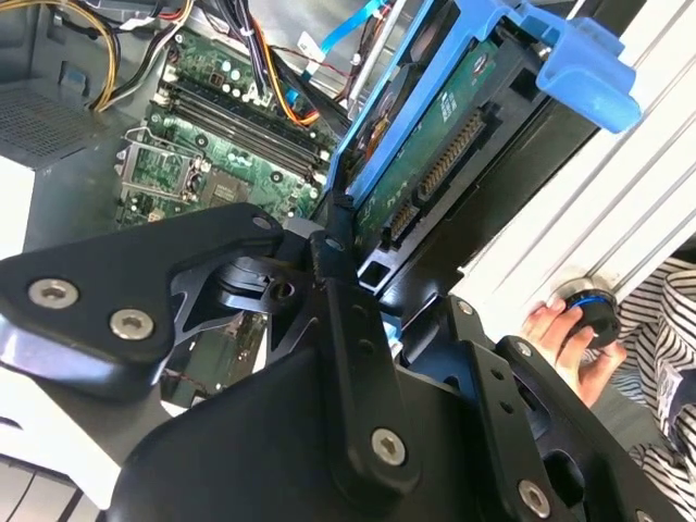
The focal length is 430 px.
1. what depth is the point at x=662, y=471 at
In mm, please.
587
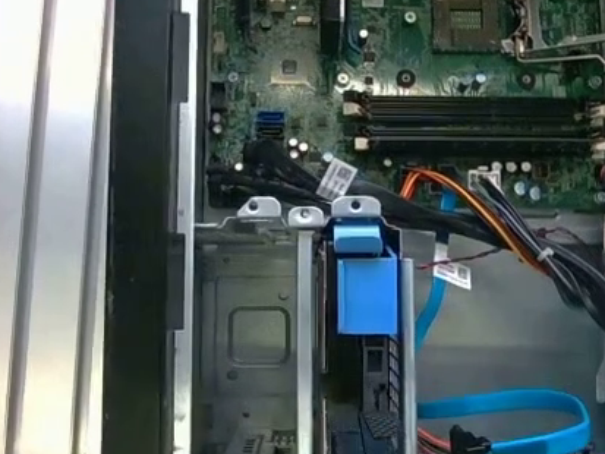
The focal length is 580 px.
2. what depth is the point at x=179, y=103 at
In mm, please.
198
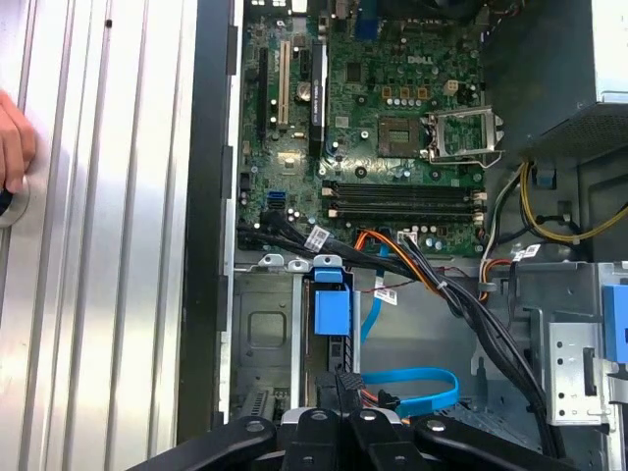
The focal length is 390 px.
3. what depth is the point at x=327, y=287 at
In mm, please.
240
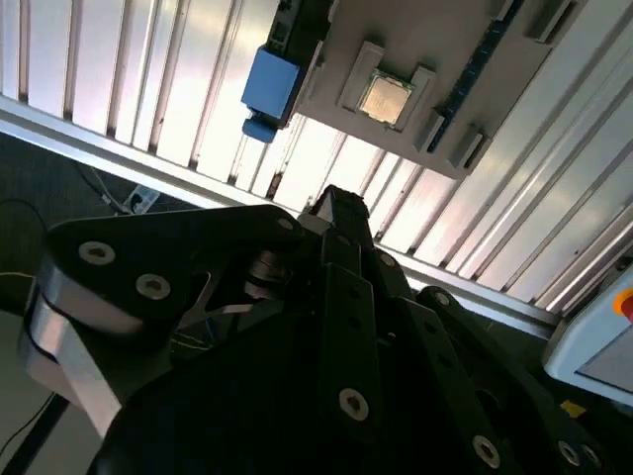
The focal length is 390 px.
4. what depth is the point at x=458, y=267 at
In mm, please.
426
